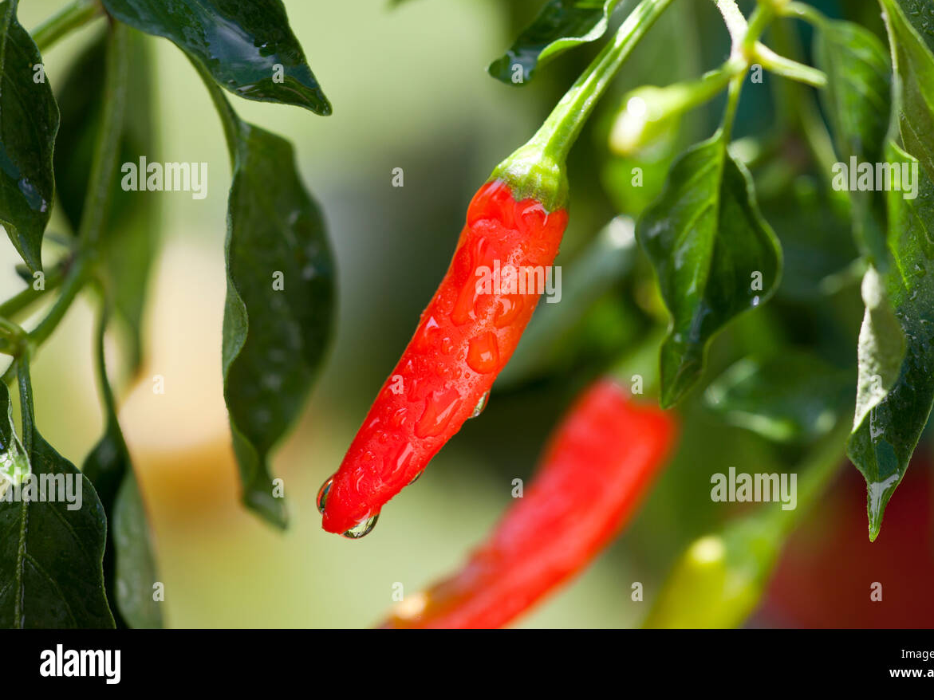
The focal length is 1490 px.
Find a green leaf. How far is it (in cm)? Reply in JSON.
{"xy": [272, 300], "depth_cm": 22.4}
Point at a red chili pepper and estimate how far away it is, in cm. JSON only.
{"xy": [448, 357], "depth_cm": 17.9}
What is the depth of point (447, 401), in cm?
17.8
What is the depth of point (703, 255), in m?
0.193
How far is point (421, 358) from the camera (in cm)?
18.1
